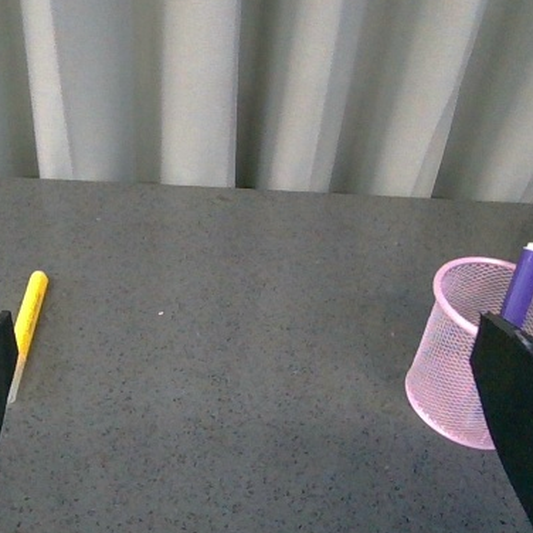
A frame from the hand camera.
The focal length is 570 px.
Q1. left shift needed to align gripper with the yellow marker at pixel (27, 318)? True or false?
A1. true

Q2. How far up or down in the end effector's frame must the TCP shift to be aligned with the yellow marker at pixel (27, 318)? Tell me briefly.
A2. It's 8.8 in down.

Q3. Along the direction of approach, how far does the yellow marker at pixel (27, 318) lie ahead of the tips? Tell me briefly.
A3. The yellow marker at pixel (27, 318): 10.6 in.

